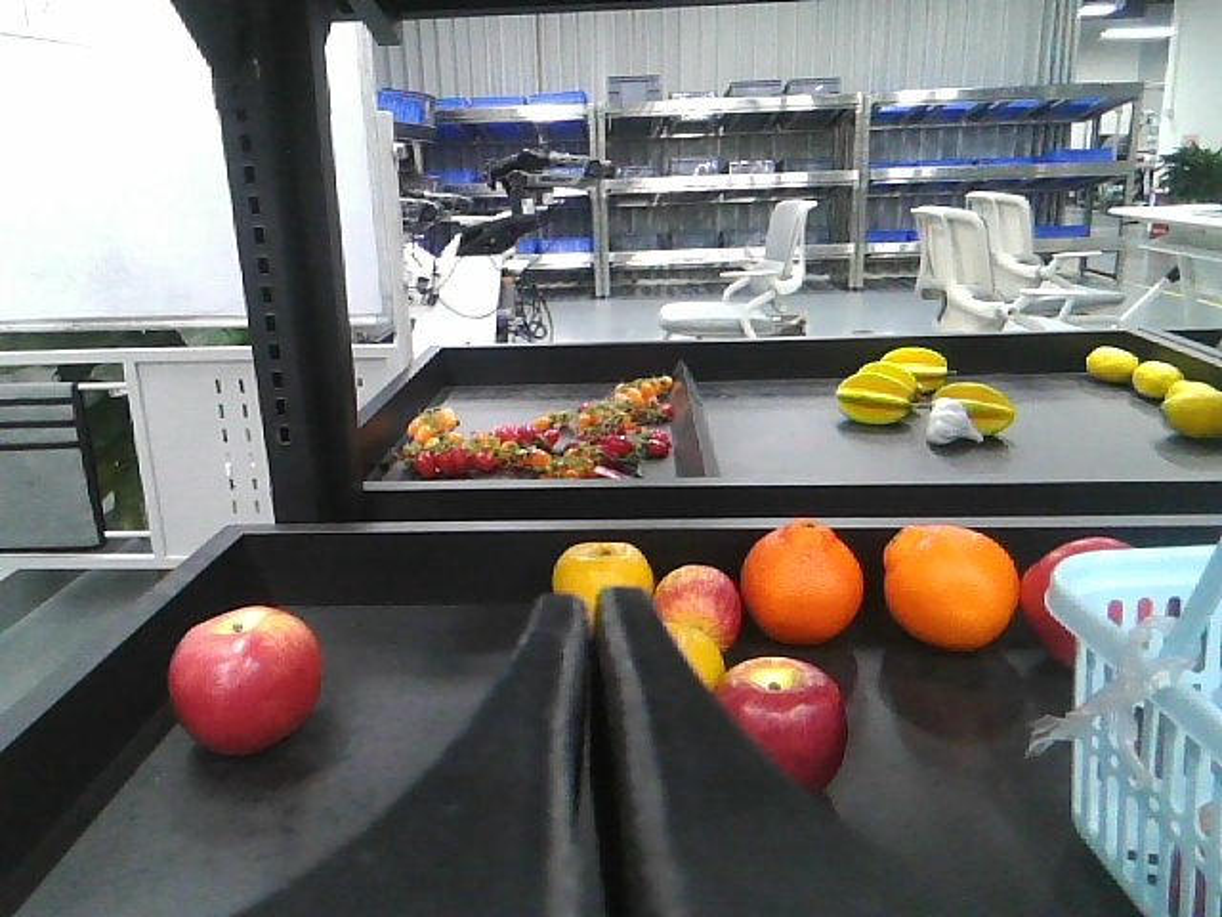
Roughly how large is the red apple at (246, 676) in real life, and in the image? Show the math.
Actual span ≈ 8.9 cm
Edge pixels: (220, 616), (276, 742)
Span in the image = √((276 - 220)² + (742 - 616)²) = 138 px
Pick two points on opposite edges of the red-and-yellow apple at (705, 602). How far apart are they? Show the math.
Actual span ≈ 6.8 cm
Edge pixels: (661, 579), (742, 621)
Span in the image = √((742 - 661)² + (621 - 579)²) = 91 px
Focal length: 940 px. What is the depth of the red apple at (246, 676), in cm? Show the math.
Depth = focal length × actual span / span in the image = 940 × 8.9 / 138 = 60.6 cm
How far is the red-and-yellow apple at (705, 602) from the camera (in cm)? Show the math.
Depth = focal length × actual span / span in the image = 940 × 6.8 / 91 = 70.2 cm
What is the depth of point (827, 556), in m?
0.72
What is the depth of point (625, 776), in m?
0.08
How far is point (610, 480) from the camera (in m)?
0.93
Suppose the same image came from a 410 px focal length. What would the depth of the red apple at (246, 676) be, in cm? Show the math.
Depth = focal length × actual span / span in the image = 410 × 8.9 / 138 = 26.4 cm
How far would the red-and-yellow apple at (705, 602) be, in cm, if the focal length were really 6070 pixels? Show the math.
Depth = focal length × actual span / span in the image = 6070 × 6.8 / 91 = 453.6 cm
